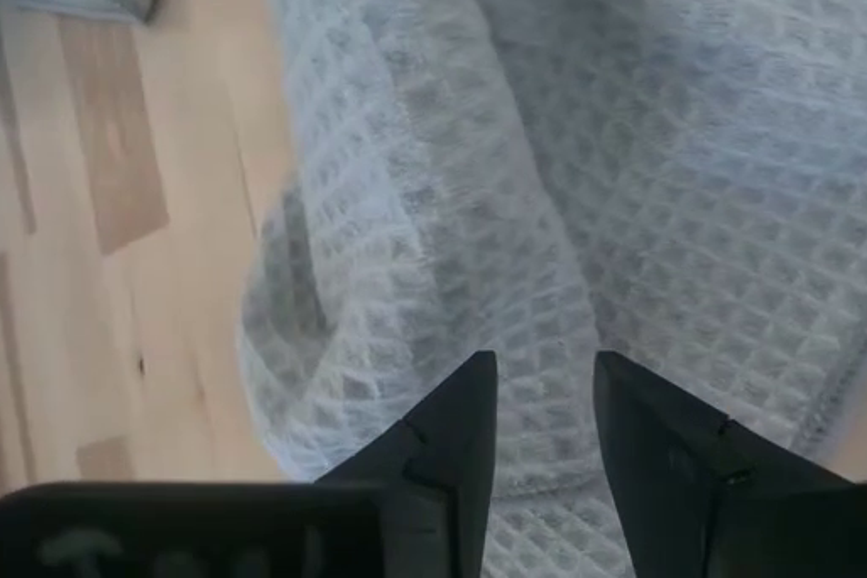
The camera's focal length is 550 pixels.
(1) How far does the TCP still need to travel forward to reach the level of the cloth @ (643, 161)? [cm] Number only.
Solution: 4.0
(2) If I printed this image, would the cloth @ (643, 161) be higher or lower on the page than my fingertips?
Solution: higher
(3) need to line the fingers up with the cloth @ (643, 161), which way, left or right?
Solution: right
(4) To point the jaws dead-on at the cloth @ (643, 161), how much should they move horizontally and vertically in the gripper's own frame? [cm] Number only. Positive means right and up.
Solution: 2.6, 3.5
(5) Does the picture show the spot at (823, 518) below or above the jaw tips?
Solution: below
